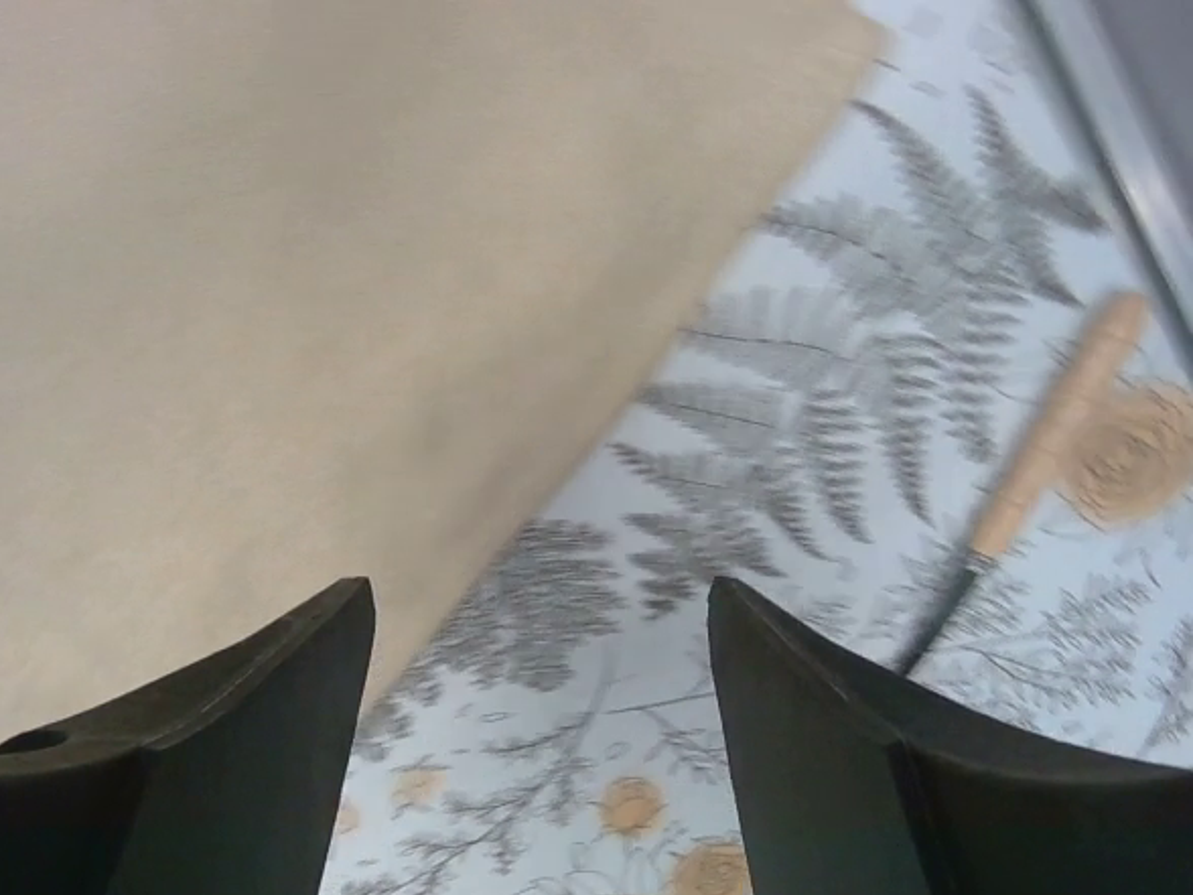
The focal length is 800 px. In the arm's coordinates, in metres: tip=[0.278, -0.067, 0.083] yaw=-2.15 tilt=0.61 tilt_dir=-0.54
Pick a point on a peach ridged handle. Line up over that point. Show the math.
Peach ridged handle: pixel (1114, 333)
Where the gripper would land: (548, 496)
Offset right in the image ≈ 0.148 m
Offset up in the image ≈ 0.044 m
Image right, in the arm's axes = (cos(yaw), sin(yaw)) = (cos(-2.15), sin(-2.15)) = (-0.547, -0.837)
Image up, in the arm's axes = (-sin(yaw), cos(yaw)) = (0.837, -0.547)
Move = offset right · image right + offset up · image up = 0.148 · (-0.547, -0.837) + 0.044 · (0.837, -0.547) = (-0.044, -0.148) m
Target = tip + move = (0.278, -0.067) + (-0.044, -0.148) = (0.234, -0.215) m
Length of the move = √((-0.044)² + (-0.148)²) = 0.154 m
Lined up already (within 0.02 m)? 0.154 ≥ 0.02, so no
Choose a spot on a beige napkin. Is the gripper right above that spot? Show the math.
Beige napkin: pixel (281, 289)
Where the gripper would land: (548, 496)
Offset right in the image ≈ -0.069 m
Offset up in the image ≈ 0.055 m
Image right, in the arm's axes = (cos(yaw), sin(yaw)) = (cos(-2.15), sin(-2.15)) = (-0.547, -0.837)
Image up, in the arm's axes = (-sin(yaw), cos(yaw)) = (0.837, -0.547)
Move = offset right · image right + offset up · image up = -0.069 · (-0.547, -0.837) + 0.055 · (0.837, -0.547) = (0.084, 0.028) m
Target = tip + move = (0.278, -0.067) + (0.084, 0.028) = (0.362, -0.039) m
Length of the move = √(0.084² + 0.028²) = 0.089 m
Lined up (within 0.02 m)? 0.089 ≥ 0.02, so no
